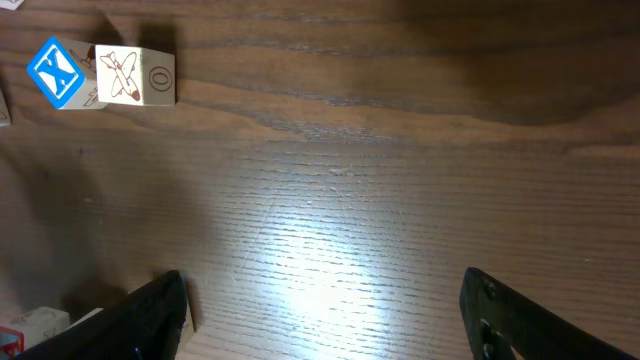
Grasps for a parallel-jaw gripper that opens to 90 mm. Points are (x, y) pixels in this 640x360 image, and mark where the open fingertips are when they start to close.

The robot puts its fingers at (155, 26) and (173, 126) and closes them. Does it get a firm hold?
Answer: Yes

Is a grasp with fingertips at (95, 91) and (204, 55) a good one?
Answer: No

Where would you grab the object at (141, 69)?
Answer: [[136, 7], [162, 145]]

